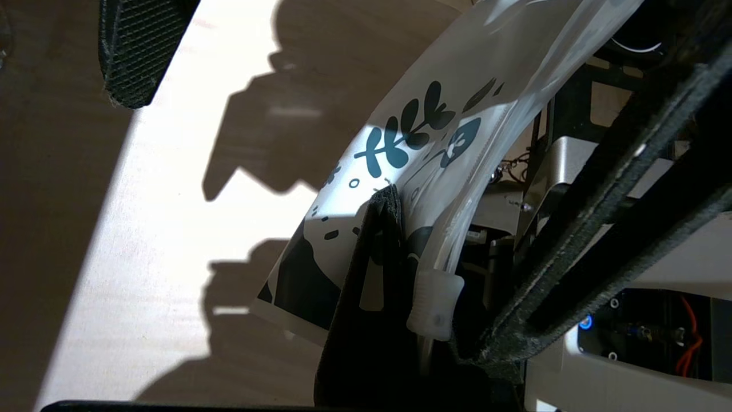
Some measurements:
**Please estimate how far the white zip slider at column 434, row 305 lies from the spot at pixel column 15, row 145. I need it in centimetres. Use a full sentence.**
The estimated distance from the spot at pixel column 15, row 145 to the white zip slider at column 434, row 305 is 23.6 centimetres.

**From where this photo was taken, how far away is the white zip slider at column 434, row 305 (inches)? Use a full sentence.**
In this image, the depth of the white zip slider at column 434, row 305 is roughly 2.9 inches.

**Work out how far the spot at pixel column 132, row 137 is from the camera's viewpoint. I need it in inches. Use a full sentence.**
The depth of the spot at pixel column 132, row 137 is 8.1 inches.

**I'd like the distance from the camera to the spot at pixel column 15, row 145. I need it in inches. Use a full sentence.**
The spot at pixel column 15, row 145 appears at a camera distance of 7.5 inches.

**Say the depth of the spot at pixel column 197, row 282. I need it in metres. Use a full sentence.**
The range from the camera to the spot at pixel column 197, row 282 is 0.202 metres.

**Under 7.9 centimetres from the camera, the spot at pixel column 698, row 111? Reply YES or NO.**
YES

